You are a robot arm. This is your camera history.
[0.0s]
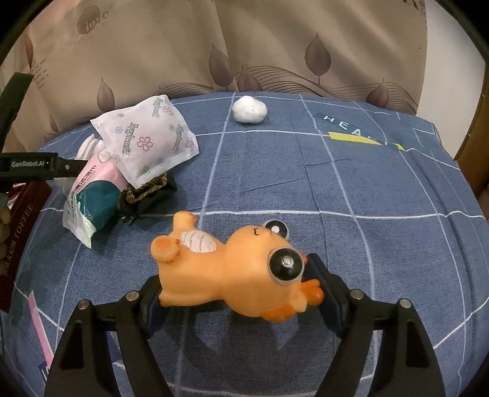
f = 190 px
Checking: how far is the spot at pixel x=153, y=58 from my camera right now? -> About 20.7 centimetres.
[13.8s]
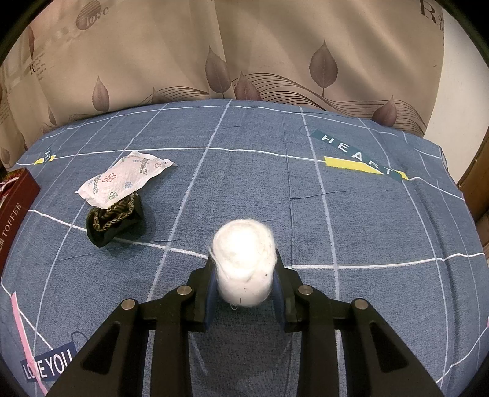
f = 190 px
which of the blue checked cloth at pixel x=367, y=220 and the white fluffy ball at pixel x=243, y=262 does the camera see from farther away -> The blue checked cloth.
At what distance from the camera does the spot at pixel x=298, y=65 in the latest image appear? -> About 22.4 centimetres.
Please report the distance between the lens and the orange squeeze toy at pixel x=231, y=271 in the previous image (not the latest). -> About 7.2 centimetres.
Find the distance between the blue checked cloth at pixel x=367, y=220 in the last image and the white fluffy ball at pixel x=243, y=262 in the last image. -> About 11.8 centimetres.
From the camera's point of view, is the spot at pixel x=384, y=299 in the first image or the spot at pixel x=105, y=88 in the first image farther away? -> The spot at pixel x=105, y=88 in the first image.
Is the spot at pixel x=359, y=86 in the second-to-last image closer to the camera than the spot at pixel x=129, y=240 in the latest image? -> No.
